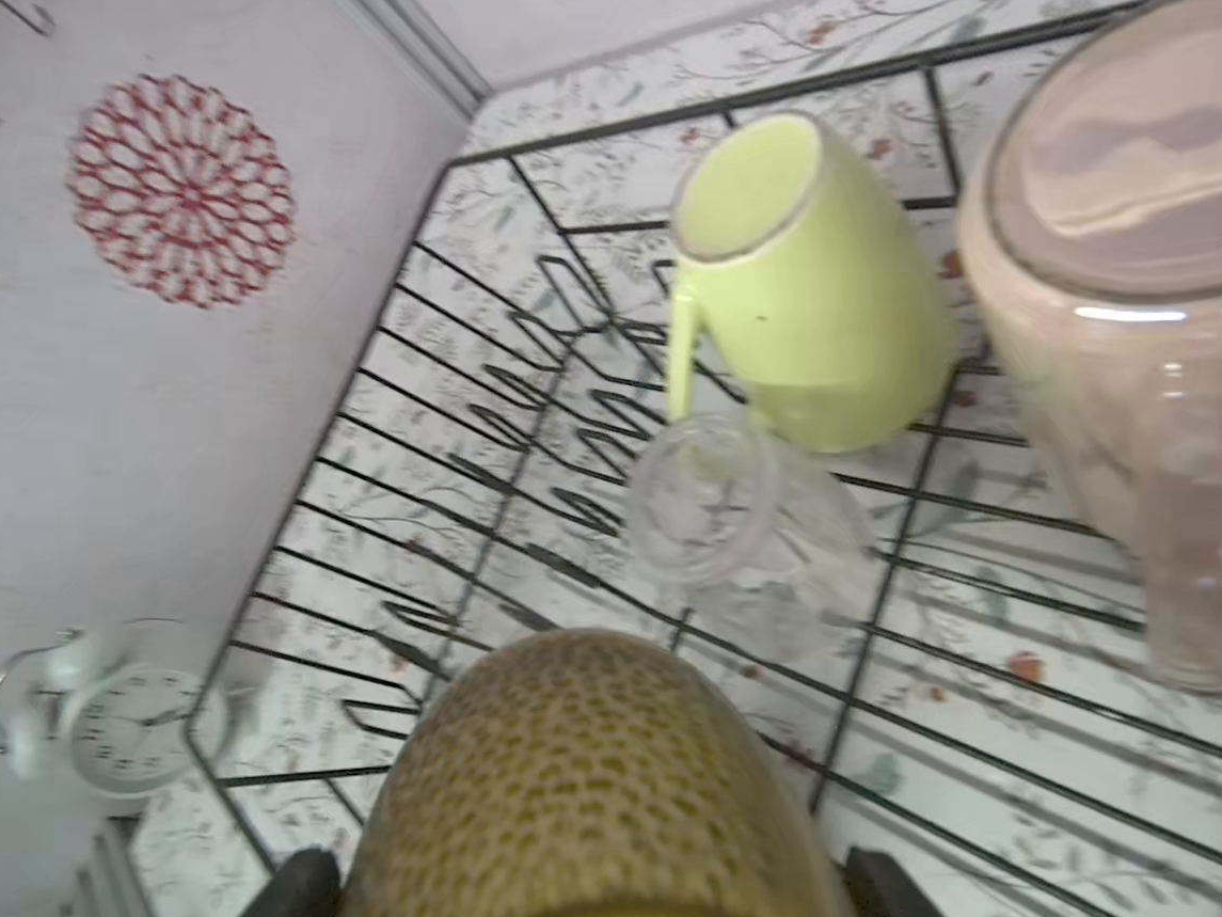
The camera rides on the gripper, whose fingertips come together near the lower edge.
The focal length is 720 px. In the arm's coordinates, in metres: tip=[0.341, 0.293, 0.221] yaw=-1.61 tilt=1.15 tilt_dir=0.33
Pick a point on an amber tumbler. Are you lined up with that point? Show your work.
Amber tumbler: pixel (618, 891)
Spot straight below the gripper: (597, 899)
Offset right in the picture ≈ 0.023 m
Offset up in the picture ≈ -0.002 m
Picture right, in the arm's axes = (cos(yaw), sin(yaw)) = (cos(-1.61), sin(-1.61)) = (-0.039, -0.999)
Picture up, in the arm's axes = (-sin(yaw), cos(yaw)) = (0.999, -0.039)
Move = offset right × picture right + offset up × picture up = 0.023 × (-0.039, -0.999) + (-0.002) × (0.999, -0.039) = (-0.003, -0.023) m
Goal = tip + move = (0.341, 0.293) + (-0.003, -0.023) = (0.338, 0.270) m
Distance to move = √((-0.003)² + (-0.023)²) = 0.023 m
Lined up (within 0.02 m)? 0.023 ≥ 0.02, so no
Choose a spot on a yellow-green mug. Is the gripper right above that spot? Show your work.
Yellow-green mug: pixel (810, 286)
Spot straight below the gripper: (597, 899)
Offset right in the picture ≈ 0.017 m
Offset up in the picture ≈ 0.167 m
Picture right, in the arm's axes = (cos(yaw), sin(yaw)) = (cos(-1.61), sin(-1.61)) = (-0.039, -0.999)
Picture up, in the arm's axes = (-sin(yaw), cos(yaw)) = (0.999, -0.039)
Move = offset right × picture right + offset up × picture up = 0.017 × (-0.039, -0.999) + 0.167 × (0.999, -0.039) = (0.166, -0.023) m
Goal = tip + move = (0.341, 0.293) + (0.166, -0.023) = (0.507, 0.270) m
Distance to move = √(0.166² + (-0.023)²) = 0.168 m
Lined up (within 0.02 m)? 0.168 ≥ 0.02, so no
